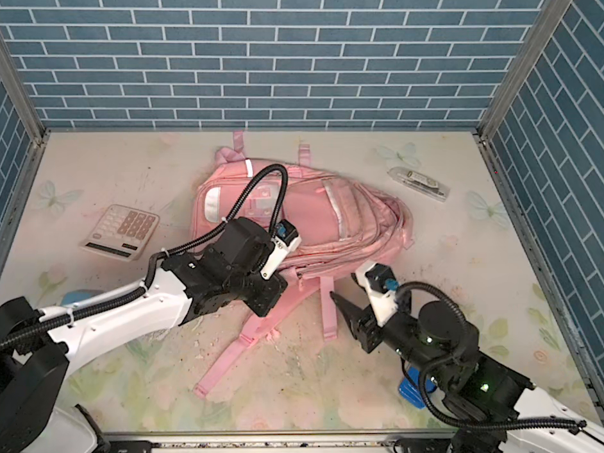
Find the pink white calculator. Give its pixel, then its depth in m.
(121, 231), 1.011 m
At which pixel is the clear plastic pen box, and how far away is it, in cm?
(425, 184), 111.4 cm
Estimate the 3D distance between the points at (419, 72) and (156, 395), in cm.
90.6
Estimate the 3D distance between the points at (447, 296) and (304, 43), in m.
0.69
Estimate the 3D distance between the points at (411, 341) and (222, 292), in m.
0.28
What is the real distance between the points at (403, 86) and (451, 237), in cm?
38.5
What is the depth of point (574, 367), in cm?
86.6
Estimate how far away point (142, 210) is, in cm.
107.0
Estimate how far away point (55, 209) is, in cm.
107.8
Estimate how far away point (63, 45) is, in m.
1.07
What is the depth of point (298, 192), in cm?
102.1
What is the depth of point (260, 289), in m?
0.74
